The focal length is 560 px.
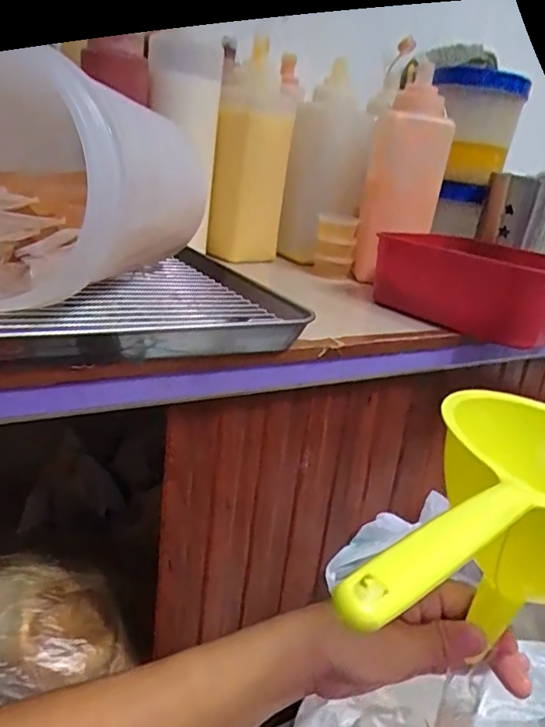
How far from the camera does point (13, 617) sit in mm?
483

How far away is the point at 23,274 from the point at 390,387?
0.314 metres

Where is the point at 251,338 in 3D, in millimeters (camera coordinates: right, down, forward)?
(-14, -17, 379)

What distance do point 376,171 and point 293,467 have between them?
37.2 cm

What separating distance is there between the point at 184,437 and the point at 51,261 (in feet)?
0.497

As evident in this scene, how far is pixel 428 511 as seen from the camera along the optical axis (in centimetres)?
57.2

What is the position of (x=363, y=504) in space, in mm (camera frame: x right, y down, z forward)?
(90, 139, 550)

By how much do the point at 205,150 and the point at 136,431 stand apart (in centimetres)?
36.3

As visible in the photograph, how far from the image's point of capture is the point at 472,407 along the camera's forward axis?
29.9 cm

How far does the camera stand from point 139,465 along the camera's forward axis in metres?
0.760

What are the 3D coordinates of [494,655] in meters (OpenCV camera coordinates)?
(0.122, 0.161, 0.309)

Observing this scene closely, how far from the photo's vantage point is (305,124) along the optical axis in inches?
26.52

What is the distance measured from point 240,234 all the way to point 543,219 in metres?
0.349

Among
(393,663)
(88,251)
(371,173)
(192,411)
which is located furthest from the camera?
(371,173)

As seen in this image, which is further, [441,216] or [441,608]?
[441,216]

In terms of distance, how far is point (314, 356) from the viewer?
0.428 m

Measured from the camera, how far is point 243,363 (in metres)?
0.394

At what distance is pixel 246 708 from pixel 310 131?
23.61 inches

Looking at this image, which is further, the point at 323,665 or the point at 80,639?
the point at 80,639

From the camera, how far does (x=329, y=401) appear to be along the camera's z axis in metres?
0.472

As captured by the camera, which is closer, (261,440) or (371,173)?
(261,440)

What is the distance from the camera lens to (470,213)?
2.358 feet

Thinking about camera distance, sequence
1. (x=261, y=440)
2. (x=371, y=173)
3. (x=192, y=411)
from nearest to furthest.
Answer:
(x=192, y=411)
(x=261, y=440)
(x=371, y=173)
